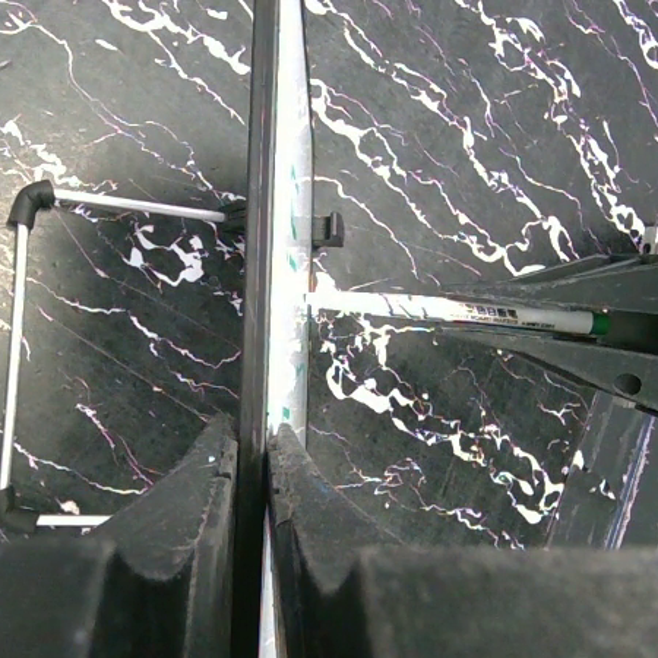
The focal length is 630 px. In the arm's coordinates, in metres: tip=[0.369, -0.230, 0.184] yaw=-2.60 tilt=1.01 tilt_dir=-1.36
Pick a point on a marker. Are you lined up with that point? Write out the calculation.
Marker: pixel (420, 307)
Where the gripper would land, going straight down: (86, 411)
Error right in the picture: about 0.121 m
Error up in the picture: about 0.046 m
Picture right, in the arm's axes = (cos(yaw), sin(yaw)) = (cos(-2.60), sin(-2.60)) = (-0.857, -0.516)
Picture up, in the arm's axes = (-sin(yaw), cos(yaw)) = (0.516, -0.857)
Move = error right * picture right + error up * picture up = 0.121 * (-0.857, -0.516) + 0.046 * (0.516, -0.857) = (-0.080, -0.102) m
Target = tip + move = (0.369, -0.230) + (-0.080, -0.102) = (0.289, -0.332) m
Length of the move = sqrt((-0.080)^2 + (-0.102)^2) = 0.130 m
Lined up (within 0.02 m)? 0.130 >= 0.02, so no
